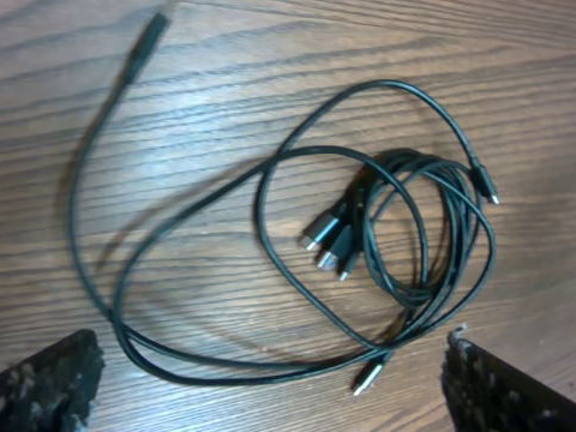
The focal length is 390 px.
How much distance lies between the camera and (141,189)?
0.685 feet

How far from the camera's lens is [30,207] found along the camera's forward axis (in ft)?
0.618

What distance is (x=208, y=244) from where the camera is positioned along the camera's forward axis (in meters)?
0.228

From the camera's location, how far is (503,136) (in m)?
0.316

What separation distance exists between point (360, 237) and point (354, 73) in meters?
0.106

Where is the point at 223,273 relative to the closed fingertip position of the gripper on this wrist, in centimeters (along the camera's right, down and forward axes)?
(-3.5, 0.0, 13.9)

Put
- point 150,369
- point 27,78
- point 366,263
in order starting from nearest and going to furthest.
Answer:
1. point 27,78
2. point 150,369
3. point 366,263

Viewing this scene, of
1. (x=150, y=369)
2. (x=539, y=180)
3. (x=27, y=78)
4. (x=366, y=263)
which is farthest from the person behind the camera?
(x=539, y=180)

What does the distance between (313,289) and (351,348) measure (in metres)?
0.057

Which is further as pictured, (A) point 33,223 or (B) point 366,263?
(B) point 366,263

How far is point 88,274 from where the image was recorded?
0.203 metres

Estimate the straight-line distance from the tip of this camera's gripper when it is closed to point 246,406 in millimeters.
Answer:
184

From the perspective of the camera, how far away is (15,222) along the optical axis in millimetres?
187

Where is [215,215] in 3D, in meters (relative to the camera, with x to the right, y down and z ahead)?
(-0.043, 0.000, 0.228)

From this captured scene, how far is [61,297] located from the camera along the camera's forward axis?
7.85 inches

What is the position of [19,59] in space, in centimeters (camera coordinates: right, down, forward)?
(-12.7, -7.4, 17.9)

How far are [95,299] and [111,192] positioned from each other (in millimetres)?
58

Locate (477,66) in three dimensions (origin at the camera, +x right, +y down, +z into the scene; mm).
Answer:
(142, -112, 295)

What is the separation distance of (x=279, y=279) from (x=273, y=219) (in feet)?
0.129

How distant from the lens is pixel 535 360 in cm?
37.5

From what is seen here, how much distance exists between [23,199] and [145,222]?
0.194 feet

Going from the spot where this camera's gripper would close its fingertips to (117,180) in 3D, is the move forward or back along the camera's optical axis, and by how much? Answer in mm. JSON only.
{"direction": "forward", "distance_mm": 108}

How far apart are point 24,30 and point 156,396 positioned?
206 millimetres

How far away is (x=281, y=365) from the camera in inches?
10.21

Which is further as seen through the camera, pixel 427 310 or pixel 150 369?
pixel 427 310

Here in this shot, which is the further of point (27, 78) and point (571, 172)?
point (571, 172)

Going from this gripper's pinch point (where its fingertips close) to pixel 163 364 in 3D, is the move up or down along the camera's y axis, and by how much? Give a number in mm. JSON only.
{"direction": "down", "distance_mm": 53}
